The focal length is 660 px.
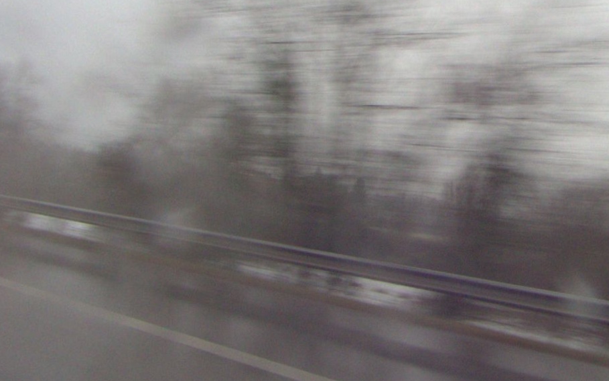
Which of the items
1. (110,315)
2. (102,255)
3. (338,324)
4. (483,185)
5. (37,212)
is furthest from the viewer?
(37,212)

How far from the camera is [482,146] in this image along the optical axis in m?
14.3

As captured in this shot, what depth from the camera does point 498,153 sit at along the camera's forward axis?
1425 cm

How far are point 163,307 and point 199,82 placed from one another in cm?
798

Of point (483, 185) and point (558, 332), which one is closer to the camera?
point (558, 332)

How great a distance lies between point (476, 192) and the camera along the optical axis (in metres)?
14.6

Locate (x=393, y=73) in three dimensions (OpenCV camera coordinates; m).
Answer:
(1.92, -2.40, 14.09)

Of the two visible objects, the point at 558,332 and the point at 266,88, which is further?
the point at 266,88

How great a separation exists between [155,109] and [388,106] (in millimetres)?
8060

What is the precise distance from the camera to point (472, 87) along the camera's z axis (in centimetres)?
1534

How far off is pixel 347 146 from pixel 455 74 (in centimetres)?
326

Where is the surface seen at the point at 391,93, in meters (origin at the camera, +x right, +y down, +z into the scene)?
(2.21, -2.34, 16.56)

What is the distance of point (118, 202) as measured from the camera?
21364mm

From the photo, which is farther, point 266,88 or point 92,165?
point 92,165

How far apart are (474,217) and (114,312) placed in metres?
8.51

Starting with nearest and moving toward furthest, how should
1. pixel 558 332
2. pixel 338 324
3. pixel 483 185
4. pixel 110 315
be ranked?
pixel 110 315 → pixel 558 332 → pixel 483 185 → pixel 338 324

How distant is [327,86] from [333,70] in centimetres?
49

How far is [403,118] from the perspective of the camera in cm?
1774

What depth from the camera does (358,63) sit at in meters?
19.5

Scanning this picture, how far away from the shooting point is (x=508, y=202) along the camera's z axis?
550 inches

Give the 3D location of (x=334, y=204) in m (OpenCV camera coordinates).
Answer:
(0.83, 0.36, 17.40)

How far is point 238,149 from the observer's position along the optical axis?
19.0 meters

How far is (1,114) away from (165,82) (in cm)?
1997
